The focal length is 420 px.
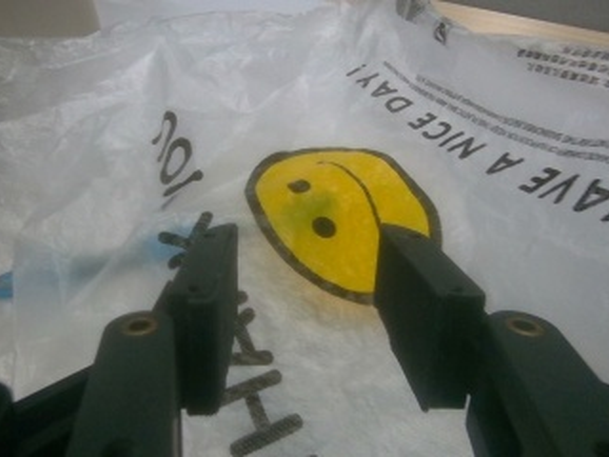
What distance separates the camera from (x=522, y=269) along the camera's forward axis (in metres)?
0.218

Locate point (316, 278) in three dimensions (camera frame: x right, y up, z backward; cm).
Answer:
(0.6, -2.5, -20.6)

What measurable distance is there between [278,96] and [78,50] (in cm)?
19.1

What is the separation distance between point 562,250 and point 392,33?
0.594 ft

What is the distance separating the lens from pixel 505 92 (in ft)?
0.751

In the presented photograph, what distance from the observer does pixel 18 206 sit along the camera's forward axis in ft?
0.772

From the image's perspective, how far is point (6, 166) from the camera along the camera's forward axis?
0.256 m

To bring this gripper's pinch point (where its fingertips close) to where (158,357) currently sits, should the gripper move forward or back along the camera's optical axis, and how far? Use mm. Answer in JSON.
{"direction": "back", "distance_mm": 52}

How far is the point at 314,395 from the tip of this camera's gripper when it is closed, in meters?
0.091

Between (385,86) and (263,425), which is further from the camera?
(385,86)

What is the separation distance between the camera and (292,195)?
0.225m

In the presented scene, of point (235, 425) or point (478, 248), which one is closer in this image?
point (235, 425)

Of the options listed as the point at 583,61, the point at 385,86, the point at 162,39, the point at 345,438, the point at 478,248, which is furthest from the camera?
the point at 162,39

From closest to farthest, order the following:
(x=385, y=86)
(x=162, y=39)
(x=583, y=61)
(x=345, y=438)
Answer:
1. (x=345, y=438)
2. (x=583, y=61)
3. (x=385, y=86)
4. (x=162, y=39)

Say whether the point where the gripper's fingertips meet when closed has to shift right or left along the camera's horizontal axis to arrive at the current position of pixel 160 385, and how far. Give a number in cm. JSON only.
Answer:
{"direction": "left", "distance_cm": 1.9}

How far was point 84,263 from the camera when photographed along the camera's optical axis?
8.34 inches

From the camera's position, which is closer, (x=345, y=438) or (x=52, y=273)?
(x=345, y=438)

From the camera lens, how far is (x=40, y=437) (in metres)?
0.057

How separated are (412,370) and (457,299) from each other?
20 mm

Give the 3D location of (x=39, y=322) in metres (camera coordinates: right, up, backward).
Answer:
(-0.129, -0.046, -0.190)

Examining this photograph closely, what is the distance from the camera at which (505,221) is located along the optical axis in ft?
0.751

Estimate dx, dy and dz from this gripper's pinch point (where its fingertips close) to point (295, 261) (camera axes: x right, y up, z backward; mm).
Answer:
(-4, -10, -98)

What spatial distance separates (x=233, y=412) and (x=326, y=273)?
76 millimetres

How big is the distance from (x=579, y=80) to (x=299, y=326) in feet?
0.556

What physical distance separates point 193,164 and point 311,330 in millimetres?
131

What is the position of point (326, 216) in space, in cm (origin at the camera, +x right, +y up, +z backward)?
(1.1, 0.6, -21.8)

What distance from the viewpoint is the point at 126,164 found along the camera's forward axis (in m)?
0.259
